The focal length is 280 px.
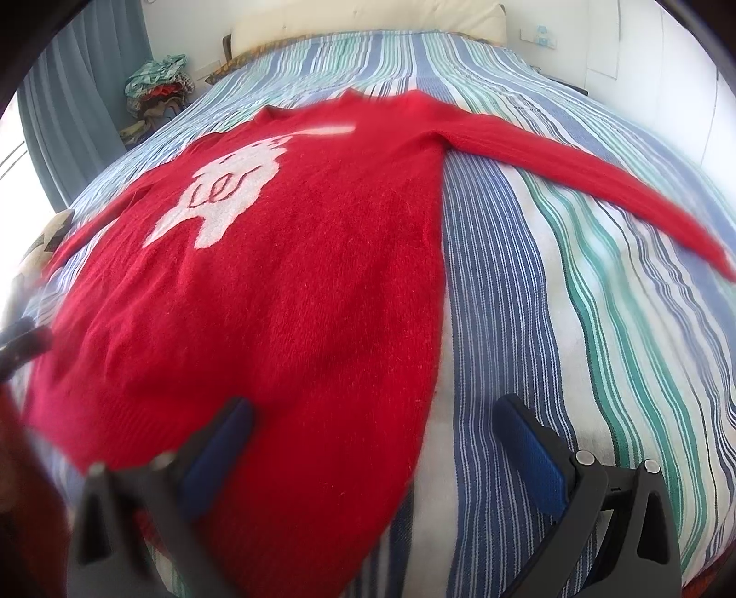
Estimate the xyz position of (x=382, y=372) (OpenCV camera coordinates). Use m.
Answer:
(0.005, 0.021, 0.101)

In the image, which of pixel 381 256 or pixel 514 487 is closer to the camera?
pixel 514 487

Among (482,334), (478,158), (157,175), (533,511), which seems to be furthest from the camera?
(157,175)

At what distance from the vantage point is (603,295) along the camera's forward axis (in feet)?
0.35

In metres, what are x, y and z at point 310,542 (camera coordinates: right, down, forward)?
(-0.019, 0.073, 0.068)

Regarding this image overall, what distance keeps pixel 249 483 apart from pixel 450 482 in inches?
2.67

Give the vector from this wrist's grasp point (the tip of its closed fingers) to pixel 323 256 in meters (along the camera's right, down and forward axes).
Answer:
(-0.023, -0.063, 0.001)

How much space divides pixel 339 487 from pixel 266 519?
2.9 cm

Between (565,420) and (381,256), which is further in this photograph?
(381,256)

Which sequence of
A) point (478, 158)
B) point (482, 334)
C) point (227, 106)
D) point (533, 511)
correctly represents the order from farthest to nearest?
point (227, 106)
point (478, 158)
point (482, 334)
point (533, 511)

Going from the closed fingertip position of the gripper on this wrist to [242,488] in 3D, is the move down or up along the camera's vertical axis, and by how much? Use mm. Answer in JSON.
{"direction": "down", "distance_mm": 23}

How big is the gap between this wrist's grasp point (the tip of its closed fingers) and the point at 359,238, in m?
0.07

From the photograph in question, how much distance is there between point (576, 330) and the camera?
103 mm

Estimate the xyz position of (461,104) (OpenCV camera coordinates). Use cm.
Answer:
(11.7, -27.0, 28.0)

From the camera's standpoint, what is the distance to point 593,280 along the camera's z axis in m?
0.11

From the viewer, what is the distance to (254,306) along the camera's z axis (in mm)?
117

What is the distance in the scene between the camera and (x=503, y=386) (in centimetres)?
9.9

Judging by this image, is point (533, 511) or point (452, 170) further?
point (452, 170)

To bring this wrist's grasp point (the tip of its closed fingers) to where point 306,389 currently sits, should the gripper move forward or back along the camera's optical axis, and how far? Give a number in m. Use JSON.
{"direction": "back", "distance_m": 0.031}

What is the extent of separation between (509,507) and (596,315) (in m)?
0.09

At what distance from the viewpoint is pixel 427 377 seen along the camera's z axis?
9.9 centimetres

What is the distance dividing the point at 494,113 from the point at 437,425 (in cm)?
35.7

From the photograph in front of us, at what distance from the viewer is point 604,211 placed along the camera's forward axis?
0.463 ft

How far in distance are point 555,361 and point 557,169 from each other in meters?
0.16

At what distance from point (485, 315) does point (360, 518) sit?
93 mm

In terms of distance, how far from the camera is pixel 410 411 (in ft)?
0.30

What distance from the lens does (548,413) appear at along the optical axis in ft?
0.29
